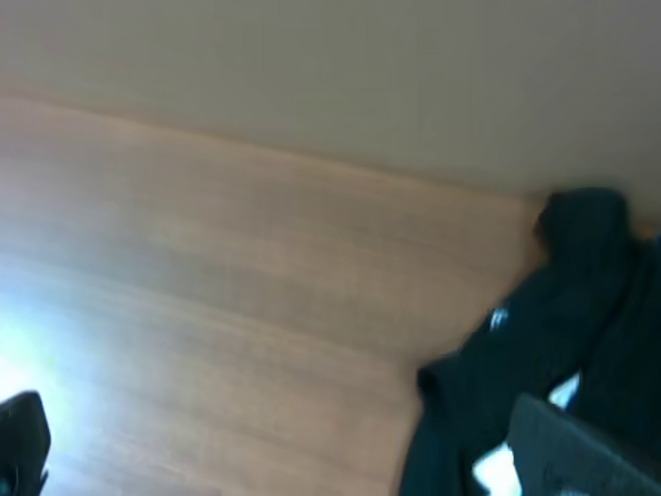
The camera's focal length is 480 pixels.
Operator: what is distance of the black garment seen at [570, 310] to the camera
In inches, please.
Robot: 17.0 in
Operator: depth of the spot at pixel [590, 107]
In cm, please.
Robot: 45.6 cm
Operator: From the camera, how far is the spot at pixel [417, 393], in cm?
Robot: 41.9 cm
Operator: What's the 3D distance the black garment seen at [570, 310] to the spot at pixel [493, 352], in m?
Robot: 0.079 m
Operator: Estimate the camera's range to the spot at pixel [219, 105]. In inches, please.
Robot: 22.0 in
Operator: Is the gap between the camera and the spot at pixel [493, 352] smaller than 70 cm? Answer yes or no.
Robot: yes
